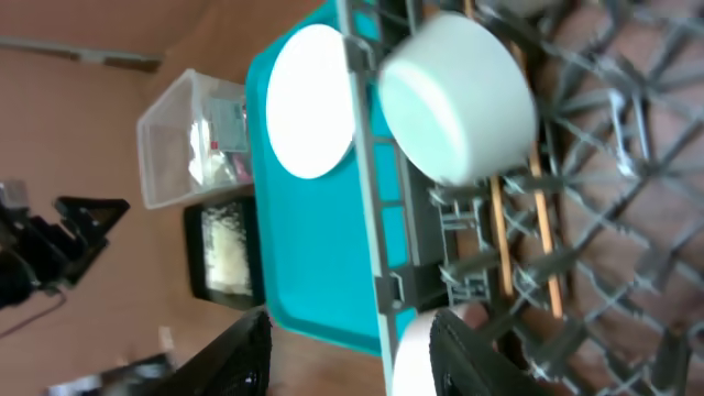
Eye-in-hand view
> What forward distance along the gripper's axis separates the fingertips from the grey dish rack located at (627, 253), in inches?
~4.9 in.
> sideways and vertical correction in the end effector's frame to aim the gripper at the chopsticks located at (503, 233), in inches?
4.6 in right; 2.7 in down.
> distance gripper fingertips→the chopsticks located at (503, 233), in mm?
~214 mm.
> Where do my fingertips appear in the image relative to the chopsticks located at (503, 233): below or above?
Below.
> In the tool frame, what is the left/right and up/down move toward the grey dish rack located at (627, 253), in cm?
18.2 cm right; 5.9 cm down.
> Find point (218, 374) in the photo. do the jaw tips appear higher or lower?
Higher.
